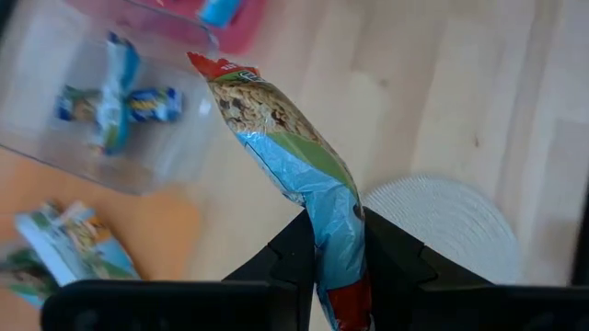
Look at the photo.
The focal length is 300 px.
- d(the light-blue stretch at [335, 241], the spot at pixel [557, 256]): 383 millimetres
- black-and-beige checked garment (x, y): No black-and-beige checked garment in this image
- the spot at pixel [164, 214] range from camera: 340 millimetres
- camera range to the spot at pixel [176, 198]: 344 millimetres
